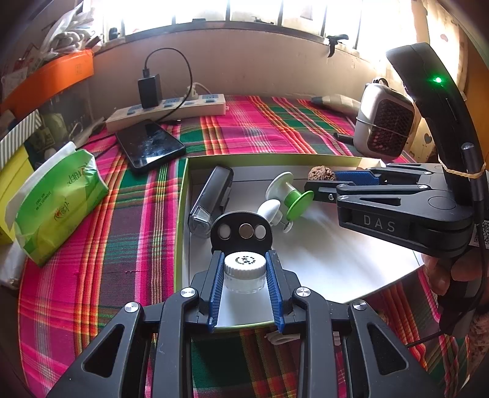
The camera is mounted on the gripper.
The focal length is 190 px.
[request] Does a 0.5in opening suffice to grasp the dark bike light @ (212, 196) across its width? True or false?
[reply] False.
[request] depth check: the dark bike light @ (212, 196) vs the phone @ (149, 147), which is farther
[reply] The phone.
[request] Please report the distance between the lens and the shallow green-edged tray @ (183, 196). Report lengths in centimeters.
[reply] 14.5cm.
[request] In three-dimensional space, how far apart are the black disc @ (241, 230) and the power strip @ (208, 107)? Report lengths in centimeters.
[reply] 28.3cm.
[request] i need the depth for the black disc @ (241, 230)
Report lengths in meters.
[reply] 0.132m.
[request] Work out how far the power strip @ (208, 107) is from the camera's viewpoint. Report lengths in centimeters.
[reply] 31.6cm.
